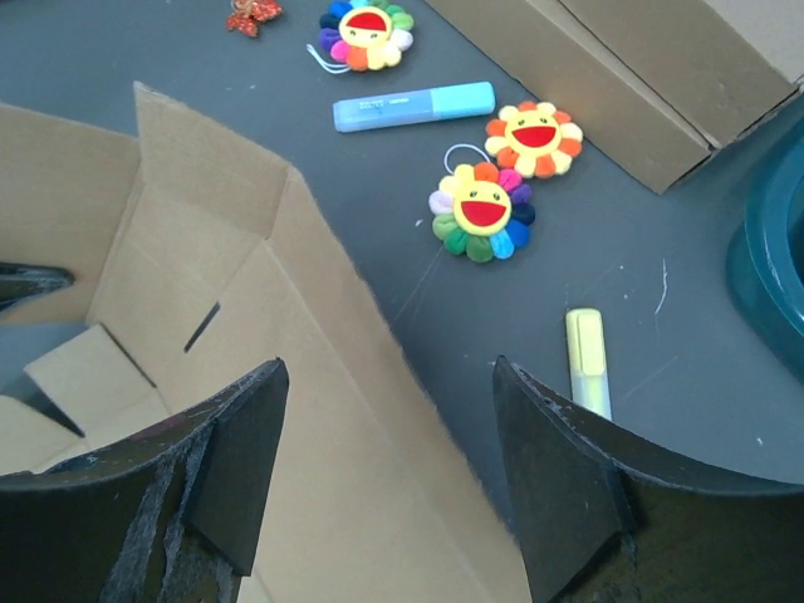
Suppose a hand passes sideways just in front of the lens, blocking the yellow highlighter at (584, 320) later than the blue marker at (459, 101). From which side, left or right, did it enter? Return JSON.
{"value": "left"}
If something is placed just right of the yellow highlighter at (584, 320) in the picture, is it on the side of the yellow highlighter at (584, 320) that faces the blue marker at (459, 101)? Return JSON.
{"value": "no"}
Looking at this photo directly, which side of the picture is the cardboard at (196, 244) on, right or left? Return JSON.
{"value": "left"}
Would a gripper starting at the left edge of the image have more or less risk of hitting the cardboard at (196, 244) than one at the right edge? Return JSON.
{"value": "more"}
